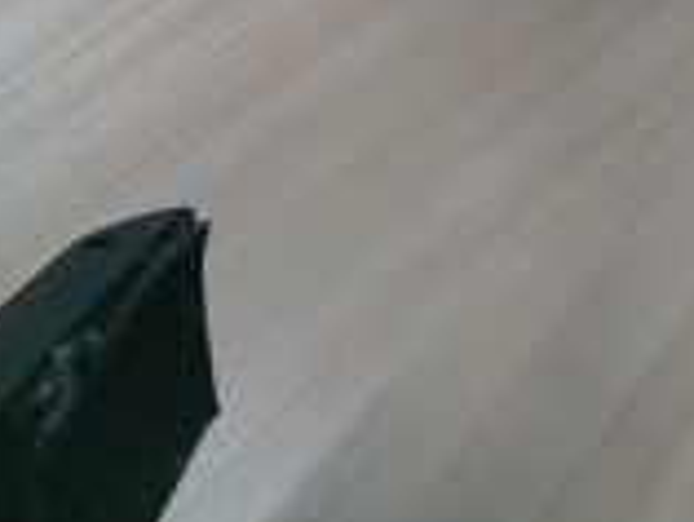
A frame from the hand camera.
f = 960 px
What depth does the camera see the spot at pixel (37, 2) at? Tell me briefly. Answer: About 187 millimetres from the camera.
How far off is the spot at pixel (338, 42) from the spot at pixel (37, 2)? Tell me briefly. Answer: About 57 millimetres.
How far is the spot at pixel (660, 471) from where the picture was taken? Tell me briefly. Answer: Approximately 139 millimetres.
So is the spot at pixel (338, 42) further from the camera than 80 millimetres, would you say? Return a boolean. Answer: true
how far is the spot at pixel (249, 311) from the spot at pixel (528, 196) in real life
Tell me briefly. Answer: Just about 52 millimetres.
